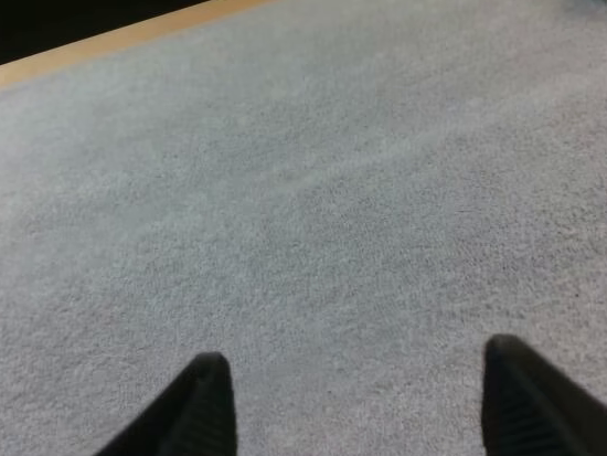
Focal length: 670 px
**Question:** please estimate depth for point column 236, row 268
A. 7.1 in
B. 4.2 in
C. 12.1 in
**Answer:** C

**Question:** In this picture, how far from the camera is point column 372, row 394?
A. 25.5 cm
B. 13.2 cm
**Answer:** A

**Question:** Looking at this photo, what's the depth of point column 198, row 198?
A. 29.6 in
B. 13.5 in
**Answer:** B

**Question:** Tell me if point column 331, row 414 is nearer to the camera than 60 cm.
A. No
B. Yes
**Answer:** B

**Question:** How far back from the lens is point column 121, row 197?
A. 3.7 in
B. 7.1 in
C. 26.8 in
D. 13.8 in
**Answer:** D

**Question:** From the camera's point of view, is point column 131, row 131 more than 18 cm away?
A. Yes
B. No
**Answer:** A

